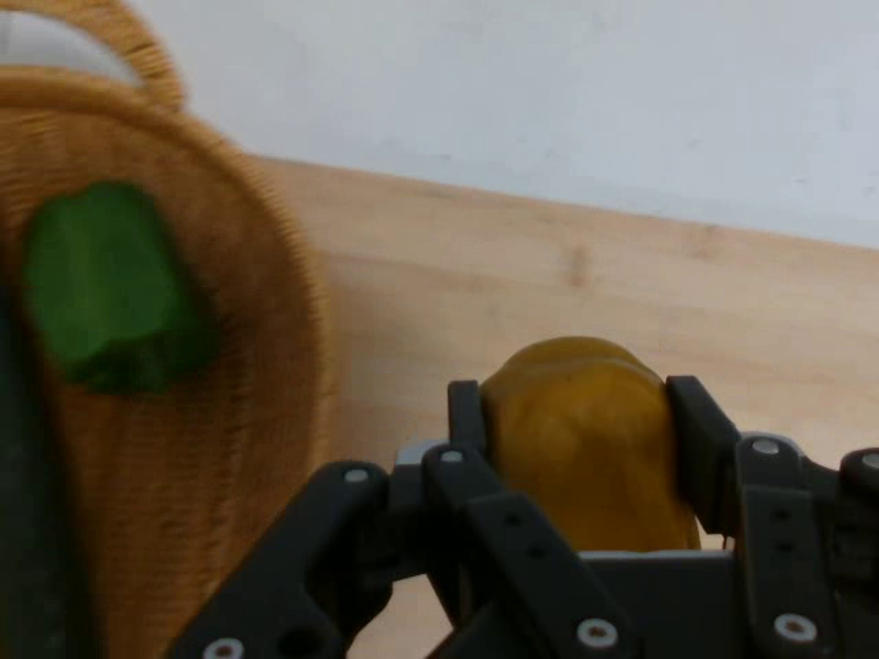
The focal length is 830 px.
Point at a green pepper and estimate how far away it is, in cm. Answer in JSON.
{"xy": [110, 288], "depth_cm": 33.8}
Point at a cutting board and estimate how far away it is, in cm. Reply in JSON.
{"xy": [550, 288], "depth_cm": 39.3}
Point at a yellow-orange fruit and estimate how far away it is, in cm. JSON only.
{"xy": [591, 446], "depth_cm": 17.1}
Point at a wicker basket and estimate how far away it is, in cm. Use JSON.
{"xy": [261, 412], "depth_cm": 37.7}
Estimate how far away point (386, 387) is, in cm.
38.0
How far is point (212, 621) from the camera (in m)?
0.104
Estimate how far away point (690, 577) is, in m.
0.114
